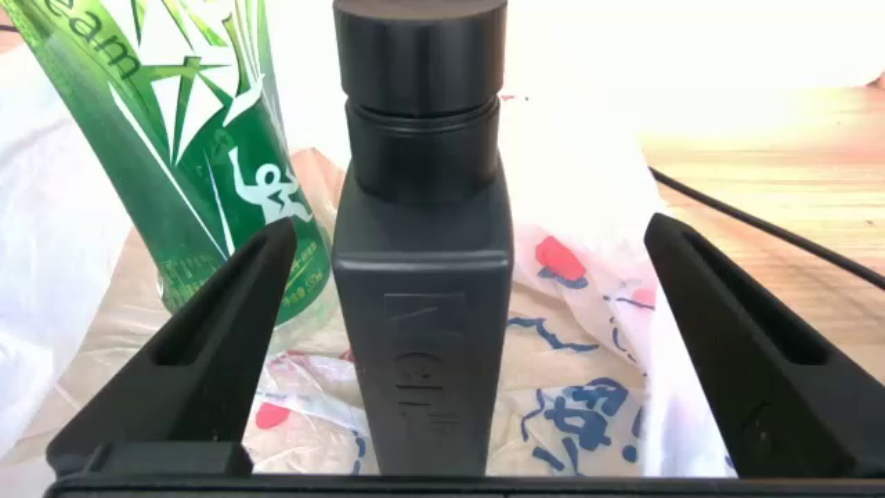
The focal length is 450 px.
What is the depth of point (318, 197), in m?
0.227
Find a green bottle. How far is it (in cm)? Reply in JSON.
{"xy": [158, 68], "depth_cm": 11.4}
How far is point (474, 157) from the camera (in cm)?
9.2
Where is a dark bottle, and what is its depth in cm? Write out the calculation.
Location: (422, 253)
Opposite edges: (335, 237), (512, 237)
Size in the image = 512 − 335 = 177 px
True size ≈ 3.4 cm
Distance = focal length × true size ÷ size in the image = 450 × 3.4 ÷ 177 = 8.6 cm
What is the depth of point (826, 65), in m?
0.381
